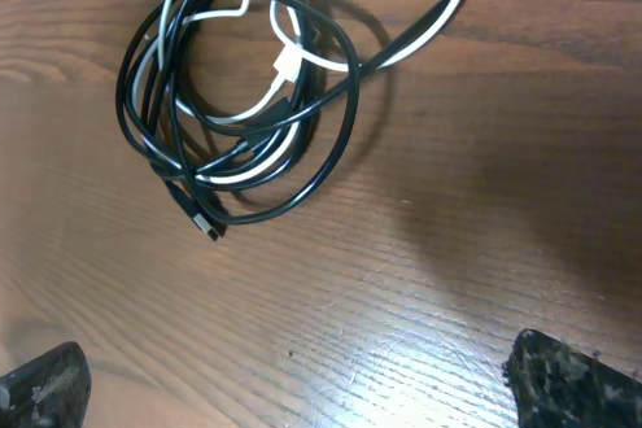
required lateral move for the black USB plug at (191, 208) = left
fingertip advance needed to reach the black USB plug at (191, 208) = 5.2 in
